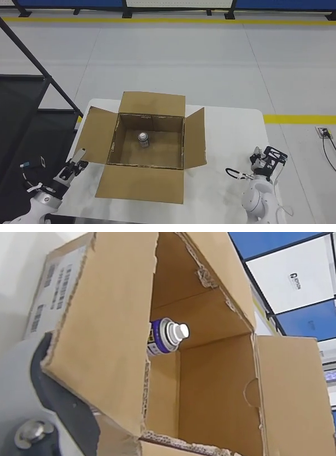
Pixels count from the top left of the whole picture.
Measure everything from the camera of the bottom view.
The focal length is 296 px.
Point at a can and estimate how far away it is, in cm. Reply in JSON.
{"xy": [166, 335], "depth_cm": 38.1}
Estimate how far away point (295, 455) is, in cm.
45.2
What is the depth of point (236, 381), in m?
0.53
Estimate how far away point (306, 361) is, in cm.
53.4
